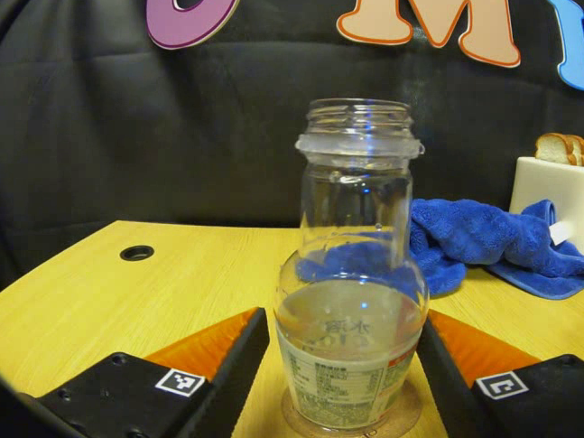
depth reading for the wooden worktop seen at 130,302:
24.5 cm
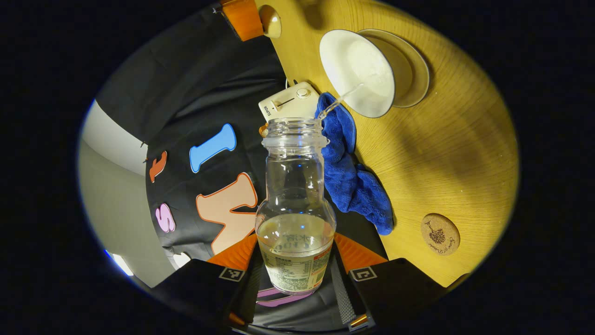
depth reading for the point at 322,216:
8.8 cm
